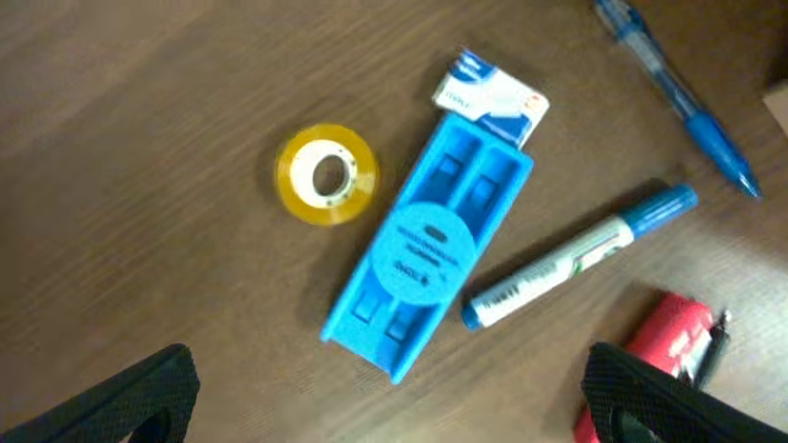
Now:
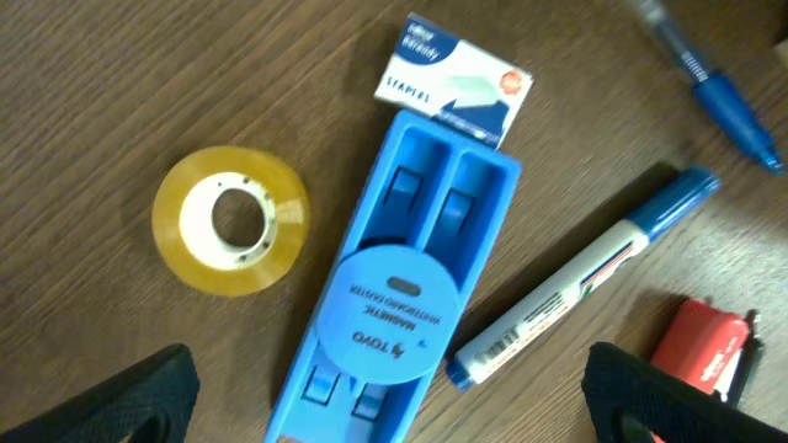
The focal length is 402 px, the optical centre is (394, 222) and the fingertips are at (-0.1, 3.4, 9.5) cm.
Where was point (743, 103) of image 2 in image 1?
[726, 138]
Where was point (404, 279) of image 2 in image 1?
[437, 228]
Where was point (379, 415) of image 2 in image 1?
[405, 339]
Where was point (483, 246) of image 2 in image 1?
[497, 216]
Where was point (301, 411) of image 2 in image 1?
[349, 324]
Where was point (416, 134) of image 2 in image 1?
[460, 132]
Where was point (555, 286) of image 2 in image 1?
[552, 258]
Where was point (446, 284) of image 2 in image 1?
[466, 238]
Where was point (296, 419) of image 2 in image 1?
[344, 329]
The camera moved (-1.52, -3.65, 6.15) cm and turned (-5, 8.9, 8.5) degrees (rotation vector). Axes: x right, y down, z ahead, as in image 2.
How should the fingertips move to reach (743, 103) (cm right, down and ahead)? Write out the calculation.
Same point in image 1: (726, 138)
Lens distortion: small
Corrected for the turn = (726, 138) rotated by (5, -8.9, -8.5) degrees = (623, 71)
Parallax in x = 623 - 743 = -120 px
Pixels from centre = 623 - 394 = 229 px
Depth = (focal length × move right - pixels from centre × move ahead) / parallax = (402 × (-1.52) - 229 × 6.15) / (-120) = (-611.04 - 1408.35) / (-120) = -2019.39 / (-120) = 16.8 cm
Right of the camera ≈ 14.8 cm
Down from the camera ≈ -5.0 cm
From the fingertips = (right, down, depth) - fingertips = (14.8, -5.0, 16.8) - (-0.1, 3.4, 9.5) = (14.9, -8.4, 7.3) cm
Is that point where the fingertips would close? no
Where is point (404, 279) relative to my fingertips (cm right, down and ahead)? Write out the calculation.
Same point in image 1: (437, 228)
Lens distortion: small
Corrected for the turn = (437, 228) rotated by (5, -8.9, -8.5) degrees = (372, 191)
Parallax in y = 191 - 279 = -88 px
Pixels from centre = 191 - 222 = -31 px
Depth = (focal length × move down - pixels from centre × move ahead) / parallax = (402 × (-3.65) - (-31) × 6.15) / (-88) = (-1467.3 - (-190.65)) / (-88) = -1276.65 / (-88) = 14.5 cm
Right of the camera = (x - centre x) × depth / focal length = (404 - 394) × 14.5 / 402 = 0.4 cm
Down from the camera = (y - centre y) × depth / focal length = (279 - 222) × 14.5 / 402 = 2.1 cm
From the fingertips = (right, down, depth) - fingertips = (0.4, 2.1, 14.5) - (-0.1, 3.4, 9.5) = (0.5, -1.3, 5.0) cm
Is that point where the fingertips would close? no
